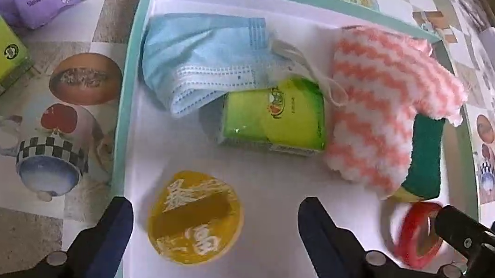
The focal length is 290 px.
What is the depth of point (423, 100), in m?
0.150
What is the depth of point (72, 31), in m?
0.186
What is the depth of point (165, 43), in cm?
16.5
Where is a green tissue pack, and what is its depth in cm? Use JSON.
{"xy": [276, 115], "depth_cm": 16.1}
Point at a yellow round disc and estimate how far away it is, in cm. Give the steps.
Position in the image: (195, 218)
Endpoints: (156, 199), (233, 241)
Size in the image = sqrt((233 - 156)^2 + (241 - 199)^2) = 88 px
Real size ≈ 4.6 cm
Depth = focal length * real size / size in the image = 290 * 4.6 / 88 = 15.2 cm
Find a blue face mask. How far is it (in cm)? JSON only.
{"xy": [201, 50], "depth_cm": 15.4}
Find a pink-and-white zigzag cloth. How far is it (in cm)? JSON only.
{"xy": [378, 106], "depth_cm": 14.9}
